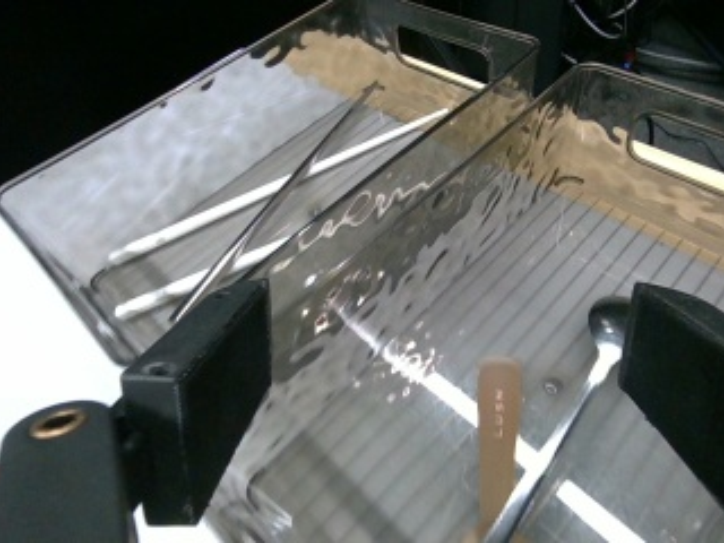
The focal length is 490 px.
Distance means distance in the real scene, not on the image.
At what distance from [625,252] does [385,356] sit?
141 millimetres

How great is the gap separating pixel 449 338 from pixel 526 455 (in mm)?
66

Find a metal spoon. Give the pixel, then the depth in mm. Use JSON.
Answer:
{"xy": [605, 360], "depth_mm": 218}

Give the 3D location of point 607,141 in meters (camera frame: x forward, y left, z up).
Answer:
(0.261, -0.135, 0.072)

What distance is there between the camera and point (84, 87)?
48.2 centimetres

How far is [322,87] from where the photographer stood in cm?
36.7

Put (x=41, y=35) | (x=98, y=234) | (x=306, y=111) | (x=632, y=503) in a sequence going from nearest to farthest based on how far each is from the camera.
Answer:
1. (x=632, y=503)
2. (x=98, y=234)
3. (x=306, y=111)
4. (x=41, y=35)

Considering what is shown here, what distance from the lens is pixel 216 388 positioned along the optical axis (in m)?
0.07

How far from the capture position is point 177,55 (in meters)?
0.52

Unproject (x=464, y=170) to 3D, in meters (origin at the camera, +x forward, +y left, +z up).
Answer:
(0.218, -0.046, 0.045)

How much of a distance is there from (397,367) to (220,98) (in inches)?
7.98

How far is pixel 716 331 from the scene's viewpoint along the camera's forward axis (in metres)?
0.07

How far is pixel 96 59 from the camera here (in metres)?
0.48

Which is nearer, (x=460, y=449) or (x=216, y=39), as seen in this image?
(x=460, y=449)

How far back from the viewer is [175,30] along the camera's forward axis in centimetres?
51.2

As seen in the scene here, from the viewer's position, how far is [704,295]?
0.23 meters

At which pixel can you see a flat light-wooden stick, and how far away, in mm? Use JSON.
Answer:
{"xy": [498, 446], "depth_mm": 206}

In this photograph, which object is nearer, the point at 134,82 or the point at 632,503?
the point at 632,503

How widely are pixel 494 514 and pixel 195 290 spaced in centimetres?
19.6
